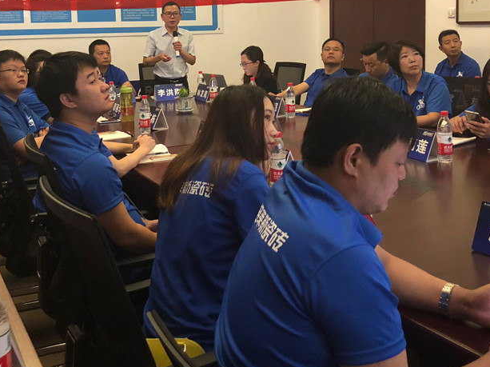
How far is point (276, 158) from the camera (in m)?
2.441
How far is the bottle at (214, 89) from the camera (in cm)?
526.6
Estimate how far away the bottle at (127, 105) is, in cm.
437.7
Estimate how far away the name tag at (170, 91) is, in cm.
555.1
